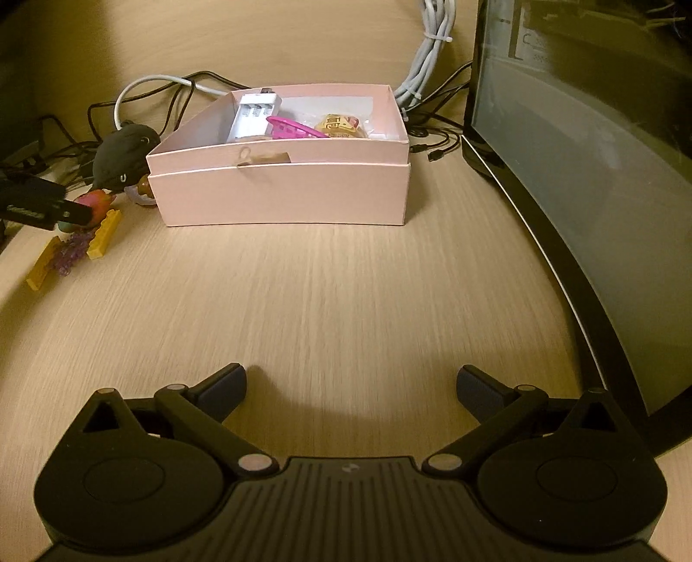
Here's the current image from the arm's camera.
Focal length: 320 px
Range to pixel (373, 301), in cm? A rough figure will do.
about 19 cm
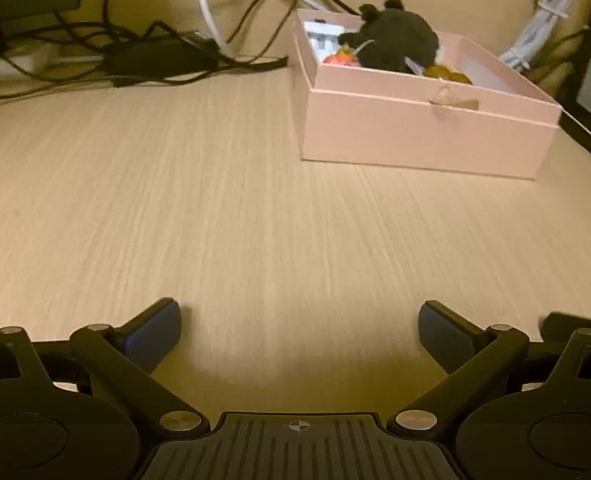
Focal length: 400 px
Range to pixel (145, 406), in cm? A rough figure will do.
about 7 cm
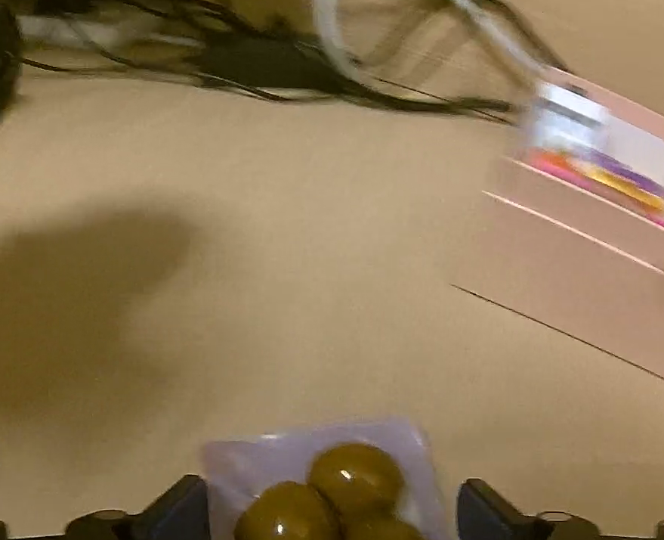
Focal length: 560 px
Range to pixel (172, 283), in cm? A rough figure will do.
about 23 cm
